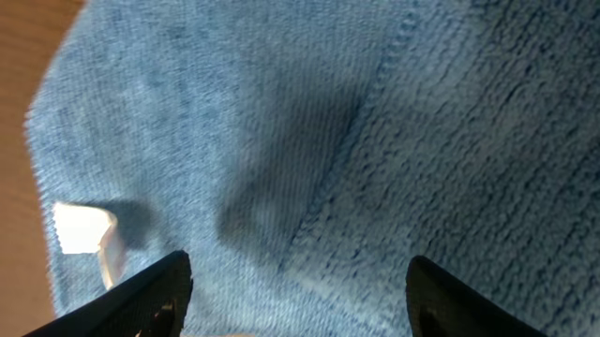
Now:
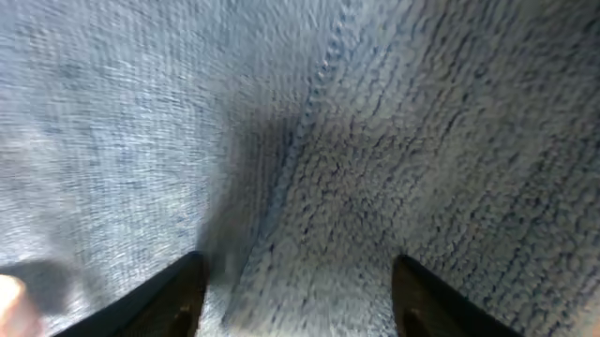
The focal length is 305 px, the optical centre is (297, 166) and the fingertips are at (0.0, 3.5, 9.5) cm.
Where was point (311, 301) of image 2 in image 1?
[362, 253]
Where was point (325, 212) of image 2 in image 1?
[384, 172]
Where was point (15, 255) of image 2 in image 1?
[110, 193]
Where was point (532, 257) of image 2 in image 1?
[591, 231]
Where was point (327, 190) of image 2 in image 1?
[388, 150]
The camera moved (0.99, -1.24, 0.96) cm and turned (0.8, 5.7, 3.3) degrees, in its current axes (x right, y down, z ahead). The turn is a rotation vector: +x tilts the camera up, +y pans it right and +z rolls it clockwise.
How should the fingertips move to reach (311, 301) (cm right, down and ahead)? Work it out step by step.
Match in image 1: (362, 253)
Lens distortion: small
With the camera's turn undone = (362, 253) rotated by (-0.8, -5.7, -3.3) degrees = (336, 253)
Disparity in y = 253 - 301 = -48 px
Pixels from centre = 253 - 166 = 87 px
Depth = (focal length · move down - pixels from centre · move ahead) / disparity = (305 · (-1.24) - 87 · 0.96) / (-48) = (-378.2 - 83.52) / (-48) = -461.72 / (-48) = 9.6 cm
Right of the camera = (x - centre x) · depth / focal length = (311 - 297) · 9.6 / 305 = 0.4 cm
Down from the camera = (y - centre y) · depth / focal length = (301 - 166) · 9.6 / 305 = 4.2 cm
Offset = (right, down, depth) - fingertips = (0.4, 4.2, 9.6) - (0.0, 3.5, 9.5) = (0.4, 0.7, 0.1) cm
Between the fingers? yes
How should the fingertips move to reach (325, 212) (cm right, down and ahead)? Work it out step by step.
Match in image 1: (384, 172)
Lens distortion: small
With the camera's turn undone = (384, 172) rotated by (-0.8, -5.7, -3.3) degrees = (352, 172)
Disparity in y = 172 - 212 = -40 px
Pixels from centre = 172 - 166 = 6 px
Depth = (focal length · move down - pixels from centre · move ahead) / disparity = (305 · (-1.24) - 6 · 0.96) / (-40) = (-378.2 - 5.76) / (-40) = -383.96 / (-40) = 9.6 cm
Right of the camera = (x - centre x) · depth / focal length = (325 - 297) · 9.6 / 305 = 0.9 cm
Down from the camera = (y - centre y) · depth / focal length = (212 - 166) · 9.6 / 305 = 1.4 cm
Offset = (right, down, depth) - fingertips = (0.9, 1.4, 9.6) - (0.0, 3.5, 9.5) = (0.9, -2.1, 0.1) cm
Between the fingers? no
